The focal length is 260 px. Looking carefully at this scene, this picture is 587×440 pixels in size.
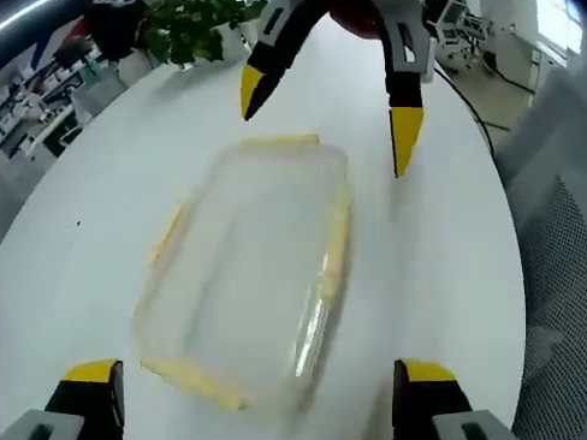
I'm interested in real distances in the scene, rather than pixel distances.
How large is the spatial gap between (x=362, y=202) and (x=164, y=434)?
0.269 m

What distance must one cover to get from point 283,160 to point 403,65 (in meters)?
0.184

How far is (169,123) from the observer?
1.495ft

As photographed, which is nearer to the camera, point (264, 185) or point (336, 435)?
point (336, 435)

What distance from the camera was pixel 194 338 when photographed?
0.181m

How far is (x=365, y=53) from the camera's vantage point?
496 millimetres

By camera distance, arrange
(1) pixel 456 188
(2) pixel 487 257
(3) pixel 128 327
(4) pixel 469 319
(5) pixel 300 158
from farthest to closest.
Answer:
(5) pixel 300 158 > (1) pixel 456 188 > (3) pixel 128 327 > (2) pixel 487 257 > (4) pixel 469 319

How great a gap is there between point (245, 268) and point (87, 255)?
262 mm

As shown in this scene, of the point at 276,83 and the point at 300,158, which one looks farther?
the point at 300,158

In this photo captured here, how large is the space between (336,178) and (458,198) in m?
0.129

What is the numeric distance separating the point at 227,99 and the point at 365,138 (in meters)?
0.300

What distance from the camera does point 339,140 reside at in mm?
295

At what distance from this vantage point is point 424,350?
14.4cm

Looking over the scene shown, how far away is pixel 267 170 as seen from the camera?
0.285m

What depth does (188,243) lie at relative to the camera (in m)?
0.244

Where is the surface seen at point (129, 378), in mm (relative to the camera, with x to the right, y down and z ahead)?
(-148, 142, 163)

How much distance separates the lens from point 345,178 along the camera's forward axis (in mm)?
255

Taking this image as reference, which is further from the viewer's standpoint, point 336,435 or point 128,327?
point 128,327

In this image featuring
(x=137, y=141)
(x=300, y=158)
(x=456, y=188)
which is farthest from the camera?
(x=137, y=141)

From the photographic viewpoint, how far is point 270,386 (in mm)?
149

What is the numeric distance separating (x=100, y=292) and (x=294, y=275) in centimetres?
23.3

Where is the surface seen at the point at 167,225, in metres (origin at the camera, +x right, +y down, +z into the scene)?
(-0.144, 0.004, 0.268)

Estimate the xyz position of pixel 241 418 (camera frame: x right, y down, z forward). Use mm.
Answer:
(-34, 139, 136)
